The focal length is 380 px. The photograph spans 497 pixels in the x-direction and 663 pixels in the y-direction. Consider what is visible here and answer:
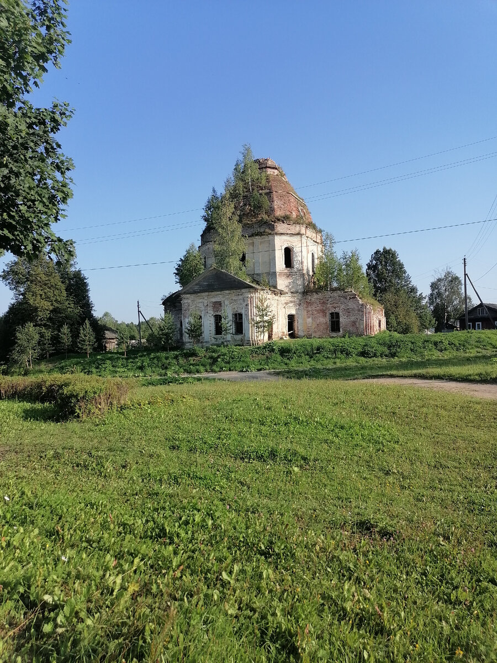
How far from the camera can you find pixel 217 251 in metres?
34.2

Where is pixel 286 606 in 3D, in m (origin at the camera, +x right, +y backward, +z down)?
(0.28, -2.87, 2.05)

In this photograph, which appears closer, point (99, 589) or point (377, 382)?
point (99, 589)

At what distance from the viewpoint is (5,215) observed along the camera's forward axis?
7.16 m

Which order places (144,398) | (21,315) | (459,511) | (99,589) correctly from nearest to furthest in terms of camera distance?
(99,589) < (459,511) < (144,398) < (21,315)

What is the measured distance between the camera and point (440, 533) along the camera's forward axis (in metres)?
4.16

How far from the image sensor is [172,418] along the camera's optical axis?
909 centimetres

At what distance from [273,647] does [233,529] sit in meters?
1.65

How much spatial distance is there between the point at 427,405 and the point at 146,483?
7.29 metres

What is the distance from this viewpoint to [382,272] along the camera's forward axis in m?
60.8

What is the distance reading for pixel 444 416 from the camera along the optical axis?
8.72m

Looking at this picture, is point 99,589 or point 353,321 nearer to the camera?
point 99,589

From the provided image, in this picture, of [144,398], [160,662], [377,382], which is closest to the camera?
[160,662]

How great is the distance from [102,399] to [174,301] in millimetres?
28950

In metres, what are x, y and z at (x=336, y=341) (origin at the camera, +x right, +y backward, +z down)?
(6.19, -27.16, 0.68)

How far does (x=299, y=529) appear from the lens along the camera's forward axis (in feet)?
13.5

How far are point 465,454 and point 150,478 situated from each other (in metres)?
5.17

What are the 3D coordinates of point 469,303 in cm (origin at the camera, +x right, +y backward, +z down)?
(3798, -6612, -490)

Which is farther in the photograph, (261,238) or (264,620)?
(261,238)

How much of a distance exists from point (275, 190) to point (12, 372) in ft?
91.5

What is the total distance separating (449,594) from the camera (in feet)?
10.6

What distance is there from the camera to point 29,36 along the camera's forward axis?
6762mm

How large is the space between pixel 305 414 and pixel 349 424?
112 centimetres
